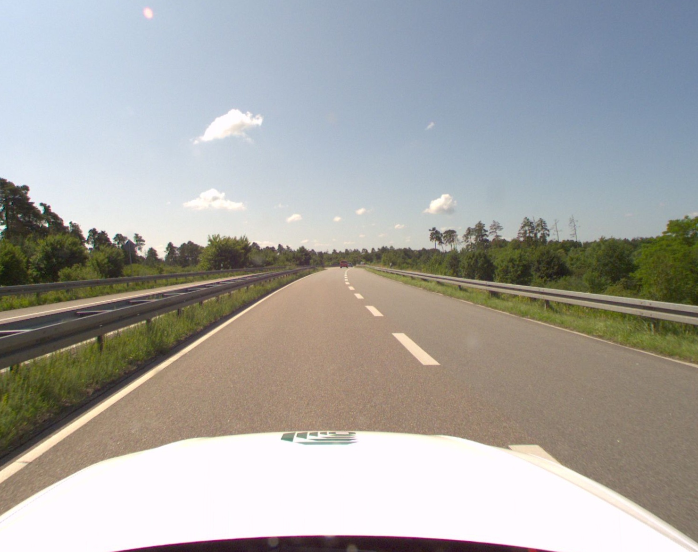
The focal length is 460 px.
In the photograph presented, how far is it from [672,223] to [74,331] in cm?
5133

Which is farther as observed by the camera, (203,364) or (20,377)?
(203,364)

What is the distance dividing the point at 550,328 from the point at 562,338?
1.47 m

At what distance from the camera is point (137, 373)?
6.21 meters

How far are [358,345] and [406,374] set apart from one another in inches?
84.6

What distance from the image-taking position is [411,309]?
14.8m

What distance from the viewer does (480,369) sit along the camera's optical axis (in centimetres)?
643

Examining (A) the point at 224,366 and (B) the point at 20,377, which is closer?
(B) the point at 20,377

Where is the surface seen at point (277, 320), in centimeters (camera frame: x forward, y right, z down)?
(1186, -194, 114)

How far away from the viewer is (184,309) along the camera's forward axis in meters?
11.3

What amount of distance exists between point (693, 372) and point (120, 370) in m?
7.82

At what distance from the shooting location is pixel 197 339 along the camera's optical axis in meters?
8.92

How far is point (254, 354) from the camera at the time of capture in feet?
25.0

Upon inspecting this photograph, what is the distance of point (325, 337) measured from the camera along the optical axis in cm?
936

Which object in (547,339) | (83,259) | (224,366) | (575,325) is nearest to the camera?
(224,366)

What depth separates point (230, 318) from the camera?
488 inches

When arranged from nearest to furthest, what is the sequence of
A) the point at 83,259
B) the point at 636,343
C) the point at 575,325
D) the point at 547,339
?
the point at 636,343 < the point at 547,339 < the point at 575,325 < the point at 83,259

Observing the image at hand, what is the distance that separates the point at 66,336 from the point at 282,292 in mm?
18184

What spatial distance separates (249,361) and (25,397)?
3099mm

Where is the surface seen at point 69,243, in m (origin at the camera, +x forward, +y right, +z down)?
(55.64, -36.08, -4.04)

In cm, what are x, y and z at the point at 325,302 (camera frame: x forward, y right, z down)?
(1713, -99, 97)

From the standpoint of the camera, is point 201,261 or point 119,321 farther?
point 201,261

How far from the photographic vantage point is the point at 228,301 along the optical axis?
14.5 m
